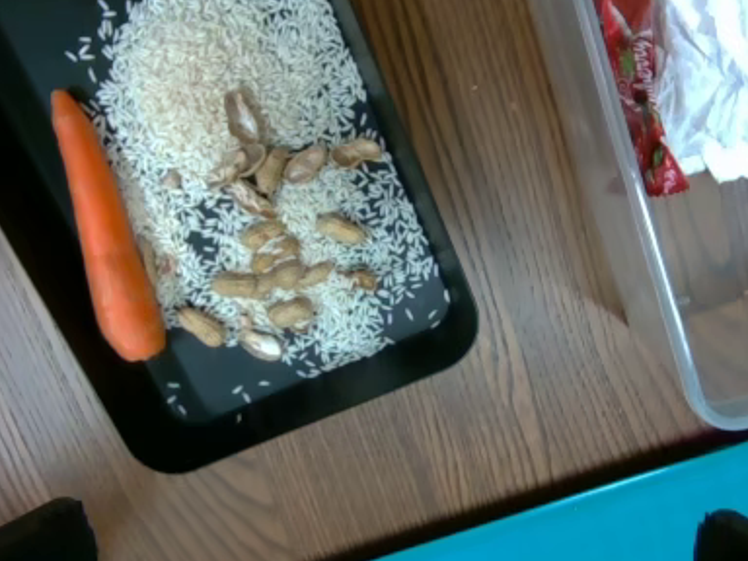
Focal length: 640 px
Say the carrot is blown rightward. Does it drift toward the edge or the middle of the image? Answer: The middle
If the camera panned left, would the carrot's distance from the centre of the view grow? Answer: No
